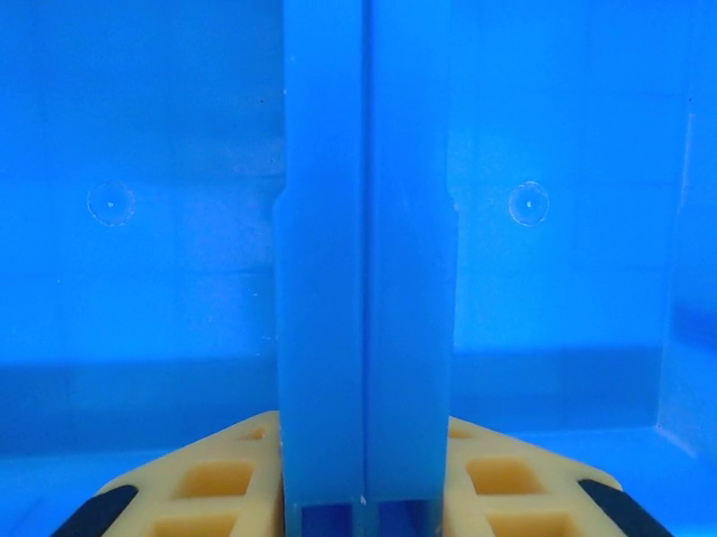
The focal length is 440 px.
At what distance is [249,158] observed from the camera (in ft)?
0.333

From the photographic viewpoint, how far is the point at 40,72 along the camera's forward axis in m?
0.095

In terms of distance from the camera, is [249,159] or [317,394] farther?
[249,159]

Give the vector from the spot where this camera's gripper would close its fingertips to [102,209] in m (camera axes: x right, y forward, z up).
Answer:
(-0.058, 0.007, 0.049)

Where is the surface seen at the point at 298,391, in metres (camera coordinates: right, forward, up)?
(-0.007, 0.054, -0.015)

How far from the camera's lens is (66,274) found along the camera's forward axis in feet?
0.331

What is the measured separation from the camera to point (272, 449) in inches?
2.66

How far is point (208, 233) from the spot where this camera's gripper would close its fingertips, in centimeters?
5.7

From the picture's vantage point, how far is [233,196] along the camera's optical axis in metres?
0.102

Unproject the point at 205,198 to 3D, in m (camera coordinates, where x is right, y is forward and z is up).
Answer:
(-0.034, 0.102, 0.017)

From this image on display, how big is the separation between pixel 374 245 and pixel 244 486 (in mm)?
40

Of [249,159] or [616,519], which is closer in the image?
[616,519]

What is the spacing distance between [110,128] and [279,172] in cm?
3.9

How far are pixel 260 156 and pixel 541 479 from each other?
8.4 cm

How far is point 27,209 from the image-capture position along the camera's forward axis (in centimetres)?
9.8

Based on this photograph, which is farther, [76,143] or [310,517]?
[76,143]

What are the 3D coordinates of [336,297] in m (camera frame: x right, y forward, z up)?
(-0.002, 0.053, -0.003)

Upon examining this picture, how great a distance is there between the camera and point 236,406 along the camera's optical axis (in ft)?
0.358

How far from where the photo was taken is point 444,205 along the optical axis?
5.3 centimetres

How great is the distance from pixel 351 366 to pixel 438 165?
26 mm

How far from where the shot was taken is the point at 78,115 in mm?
97

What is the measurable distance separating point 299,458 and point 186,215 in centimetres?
6.8

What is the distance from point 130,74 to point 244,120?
1.05 inches

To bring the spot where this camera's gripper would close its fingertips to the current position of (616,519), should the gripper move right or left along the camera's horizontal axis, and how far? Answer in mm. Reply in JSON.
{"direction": "right", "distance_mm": 31}
